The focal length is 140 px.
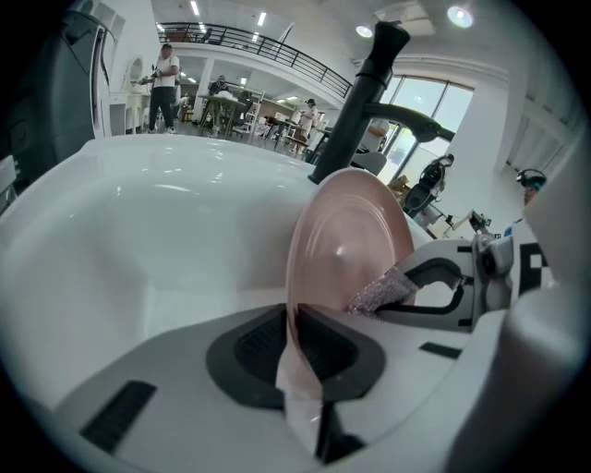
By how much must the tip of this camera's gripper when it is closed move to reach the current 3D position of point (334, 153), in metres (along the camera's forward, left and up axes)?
(0.044, -0.044, 0.155)

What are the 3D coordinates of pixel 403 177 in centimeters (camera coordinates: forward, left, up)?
(253.2, -249.0, 131.1)

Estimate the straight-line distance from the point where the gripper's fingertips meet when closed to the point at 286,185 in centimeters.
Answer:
11.5

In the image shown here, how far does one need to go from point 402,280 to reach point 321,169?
0.516 feet

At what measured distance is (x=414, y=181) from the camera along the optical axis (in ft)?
9.302

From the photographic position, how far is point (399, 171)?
10.324ft

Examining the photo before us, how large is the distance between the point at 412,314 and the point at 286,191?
173mm

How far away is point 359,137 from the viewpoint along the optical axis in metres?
0.140

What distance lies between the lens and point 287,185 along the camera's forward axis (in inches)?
5.77

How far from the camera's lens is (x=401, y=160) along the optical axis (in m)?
3.091

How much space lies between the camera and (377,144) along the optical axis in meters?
1.771

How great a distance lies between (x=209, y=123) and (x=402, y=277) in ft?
15.898

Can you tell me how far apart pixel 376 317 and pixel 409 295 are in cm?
4.5

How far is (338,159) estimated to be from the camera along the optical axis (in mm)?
157

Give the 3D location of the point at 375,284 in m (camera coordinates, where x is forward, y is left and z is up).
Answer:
(0.113, -0.075, -0.044)

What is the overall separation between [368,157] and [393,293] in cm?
184.6

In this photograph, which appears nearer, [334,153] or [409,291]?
[409,291]

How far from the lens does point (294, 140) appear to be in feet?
6.999

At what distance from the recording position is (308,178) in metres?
0.180

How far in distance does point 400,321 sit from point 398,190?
370.9 cm

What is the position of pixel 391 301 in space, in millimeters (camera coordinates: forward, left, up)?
(115, -98, -66)
